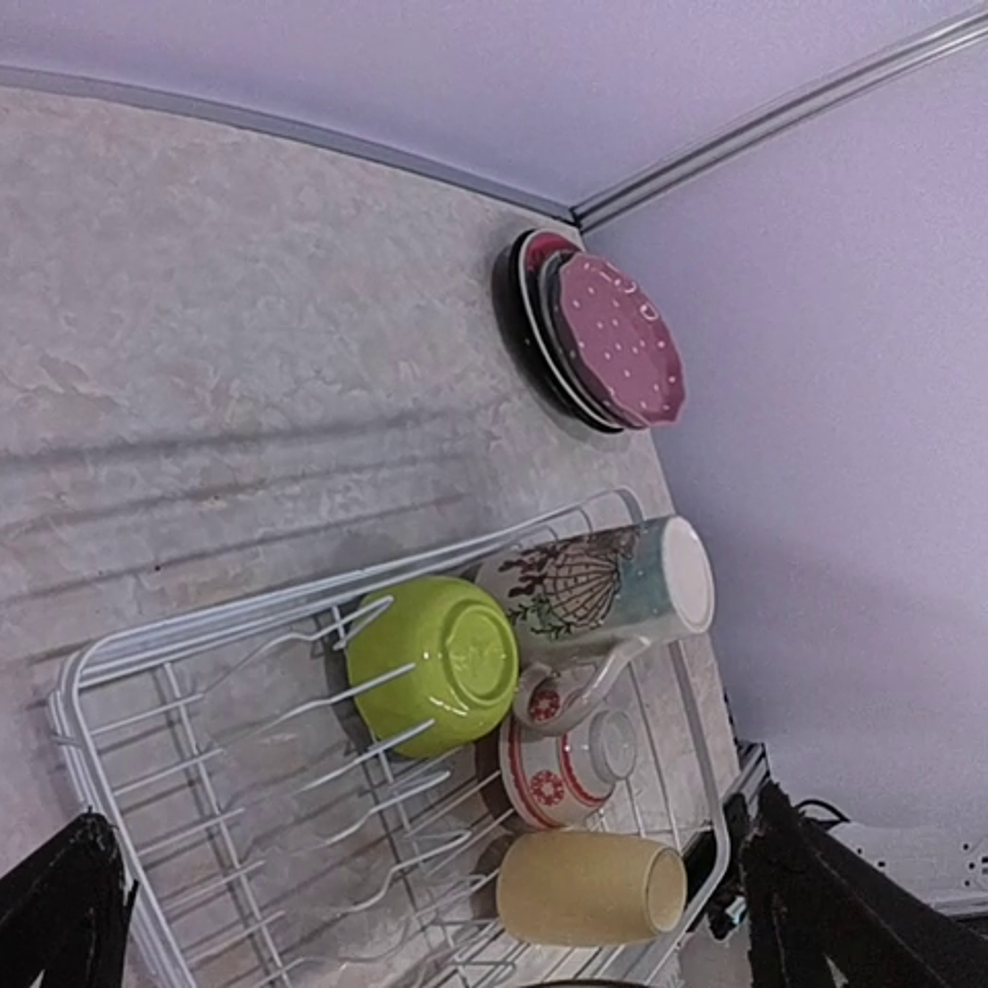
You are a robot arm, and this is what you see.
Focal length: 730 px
sideways move needed to align with the rack at (299, 855)? [centimetres]
Answer:
left by 6.7 cm
Am I supposed to move up or down in my camera frame to point at the rack at (299, 855)?
Answer:
down
How close are the fingertips to the lime-green bowl at (445, 626), distance-wise? [centimetres]
Answer:
29.8 cm
How far back from the lens is the rack at (299, 855)? [centimetres]
Answer:
36.2 cm
